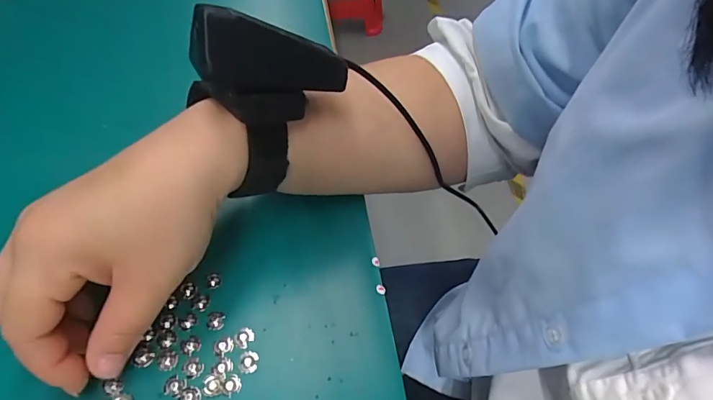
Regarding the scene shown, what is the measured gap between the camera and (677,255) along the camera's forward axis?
0.160 m

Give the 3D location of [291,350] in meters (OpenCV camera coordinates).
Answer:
(-0.034, 0.078, 0.226)

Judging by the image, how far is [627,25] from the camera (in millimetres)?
197

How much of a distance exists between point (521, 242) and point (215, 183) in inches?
6.32

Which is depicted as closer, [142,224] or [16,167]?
[142,224]

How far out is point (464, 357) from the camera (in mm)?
280

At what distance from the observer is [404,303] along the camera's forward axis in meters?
0.476

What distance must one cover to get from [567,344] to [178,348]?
0.627 ft

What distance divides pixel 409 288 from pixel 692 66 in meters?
0.369

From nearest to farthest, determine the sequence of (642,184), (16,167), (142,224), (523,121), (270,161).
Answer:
(642,184) → (142,224) → (270,161) → (523,121) → (16,167)

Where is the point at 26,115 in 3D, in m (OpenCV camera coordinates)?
(-0.570, -0.146, 0.748)

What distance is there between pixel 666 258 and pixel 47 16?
90.5 cm

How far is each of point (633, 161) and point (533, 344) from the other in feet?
0.335

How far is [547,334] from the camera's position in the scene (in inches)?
8.14

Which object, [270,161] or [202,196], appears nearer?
[202,196]

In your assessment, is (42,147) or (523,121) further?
(42,147)

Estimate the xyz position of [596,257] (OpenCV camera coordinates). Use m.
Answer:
(0.101, 0.024, 0.182)

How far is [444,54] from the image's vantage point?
1.024 ft

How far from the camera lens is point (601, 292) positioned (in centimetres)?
18.1

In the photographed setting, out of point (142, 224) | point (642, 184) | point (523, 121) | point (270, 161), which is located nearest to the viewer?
point (642, 184)

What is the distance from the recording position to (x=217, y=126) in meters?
0.209

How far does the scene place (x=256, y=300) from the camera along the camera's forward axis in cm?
24.3
